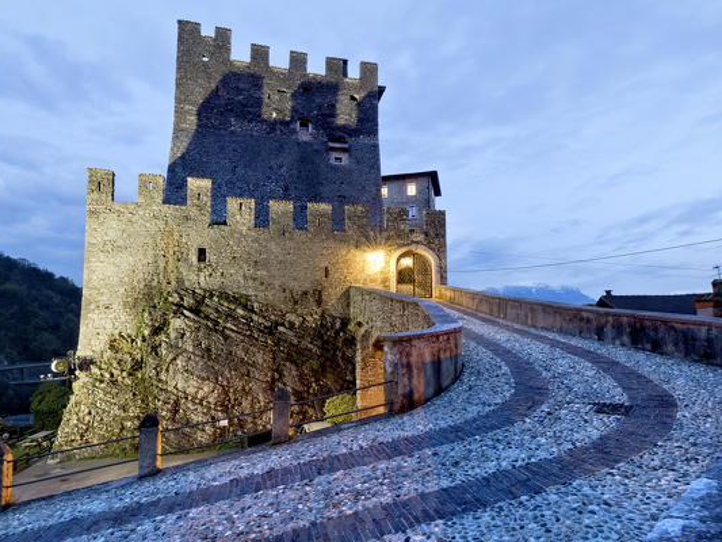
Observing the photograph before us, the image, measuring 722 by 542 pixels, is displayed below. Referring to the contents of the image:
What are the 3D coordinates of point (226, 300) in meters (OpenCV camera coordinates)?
(-6.92, 1.48, 17.56)

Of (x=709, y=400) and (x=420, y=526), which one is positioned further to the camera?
(x=709, y=400)

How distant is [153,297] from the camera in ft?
54.9

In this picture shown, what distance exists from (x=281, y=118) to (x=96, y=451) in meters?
22.9

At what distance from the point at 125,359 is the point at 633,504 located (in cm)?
1859

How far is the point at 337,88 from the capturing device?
2672 centimetres

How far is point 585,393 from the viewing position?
20.4 ft

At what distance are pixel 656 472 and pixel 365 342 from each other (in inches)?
504

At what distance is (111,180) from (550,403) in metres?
19.8

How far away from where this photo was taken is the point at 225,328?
16.5m

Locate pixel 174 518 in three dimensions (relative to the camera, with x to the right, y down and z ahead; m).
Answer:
(-2.14, 2.82, 3.89)

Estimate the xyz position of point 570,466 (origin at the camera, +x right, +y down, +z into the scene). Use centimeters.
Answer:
(226, 211, 383)

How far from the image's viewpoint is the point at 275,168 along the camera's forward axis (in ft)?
82.1

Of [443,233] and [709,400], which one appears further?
[443,233]

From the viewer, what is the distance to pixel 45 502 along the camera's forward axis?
5695 millimetres

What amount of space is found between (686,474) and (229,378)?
15.7 metres

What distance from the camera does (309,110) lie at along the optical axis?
26.1m

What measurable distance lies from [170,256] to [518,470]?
1767 centimetres

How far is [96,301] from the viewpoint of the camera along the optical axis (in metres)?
16.2

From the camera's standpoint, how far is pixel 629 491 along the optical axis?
3268mm

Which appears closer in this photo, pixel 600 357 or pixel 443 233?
pixel 600 357

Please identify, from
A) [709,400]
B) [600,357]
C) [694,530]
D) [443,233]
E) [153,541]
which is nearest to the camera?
[694,530]

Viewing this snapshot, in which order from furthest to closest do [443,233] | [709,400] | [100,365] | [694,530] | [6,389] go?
[6,389]
[443,233]
[100,365]
[709,400]
[694,530]
